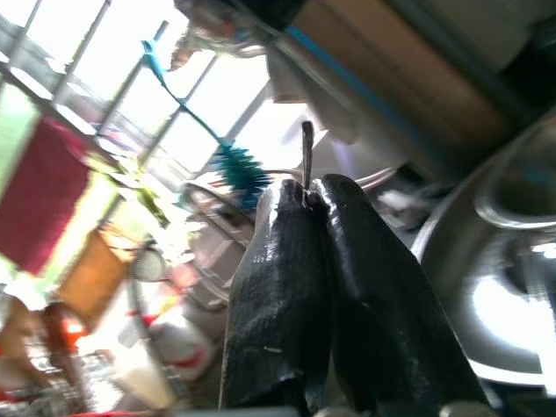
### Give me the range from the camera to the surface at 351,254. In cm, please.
6.3 cm

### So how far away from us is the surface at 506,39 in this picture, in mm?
287 mm

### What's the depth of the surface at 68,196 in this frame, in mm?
758 mm

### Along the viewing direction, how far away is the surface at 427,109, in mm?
300 mm

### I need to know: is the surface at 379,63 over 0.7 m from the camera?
nope

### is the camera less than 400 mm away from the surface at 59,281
nope

